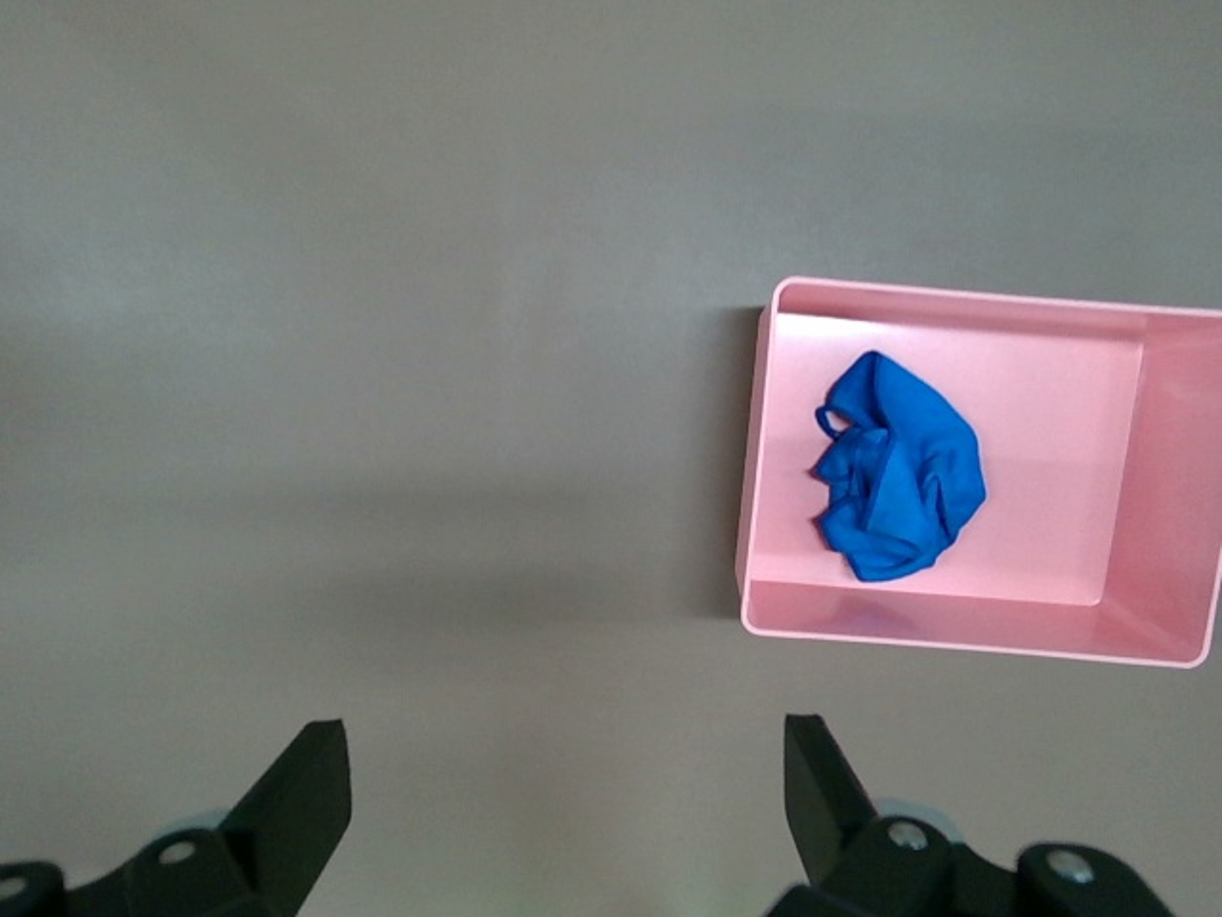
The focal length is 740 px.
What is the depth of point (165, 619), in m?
0.627
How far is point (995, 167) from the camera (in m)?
0.562
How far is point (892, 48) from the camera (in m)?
0.552
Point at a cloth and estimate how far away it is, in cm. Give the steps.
Position in the image: (902, 472)
Endpoints: (821, 408), (953, 540)
Span in pixels = √((953 - 821)² + (540 - 408)²) = 187 px
Actual span ≈ 14.6 cm
Depth = focal length × actual span / span in pixels = 740 × 14.6 / 187 = 57.8 cm
